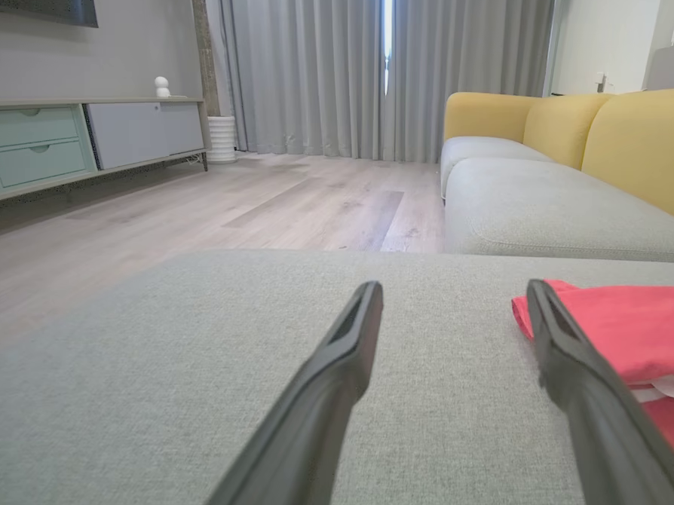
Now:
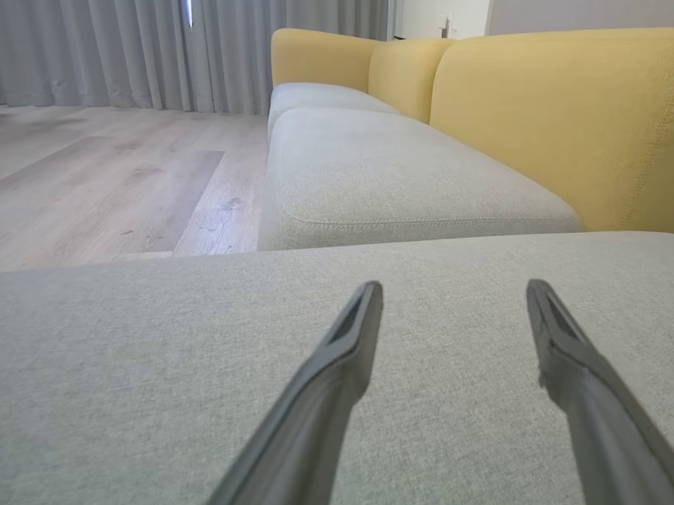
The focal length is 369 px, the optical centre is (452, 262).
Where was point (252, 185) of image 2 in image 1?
[425, 219]
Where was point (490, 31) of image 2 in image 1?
[647, 86]
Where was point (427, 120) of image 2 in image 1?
[579, 167]
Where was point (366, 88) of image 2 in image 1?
[522, 139]
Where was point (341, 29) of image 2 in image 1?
[502, 90]
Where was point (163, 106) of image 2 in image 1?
[358, 156]
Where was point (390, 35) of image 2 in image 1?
[547, 92]
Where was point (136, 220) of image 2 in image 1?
[347, 239]
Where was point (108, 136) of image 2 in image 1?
[323, 178]
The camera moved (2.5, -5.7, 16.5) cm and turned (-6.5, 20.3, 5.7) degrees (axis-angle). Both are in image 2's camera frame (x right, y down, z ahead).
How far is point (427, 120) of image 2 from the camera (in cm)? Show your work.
Match in image 1: (579, 167)
Lens distortion: small
Corrected for the turn = (579, 167) rotated by (6.5, -20.3, -5.7) degrees = (434, 121)
Disparity in x = 434 − 427 = 7 px, too small to triangulate
Estimated depth ≈ 159.8 cm
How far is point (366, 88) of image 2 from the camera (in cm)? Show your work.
Match in image 1: (522, 139)
Lens distortion: small
Corrected for the turn = (522, 139) rotated by (6.5, -20.3, -5.7) degrees = (375, 90)
Disparity in x = 375 − 366 = 9 px, too small to triangulate
Estimated depth ≈ 245.4 cm
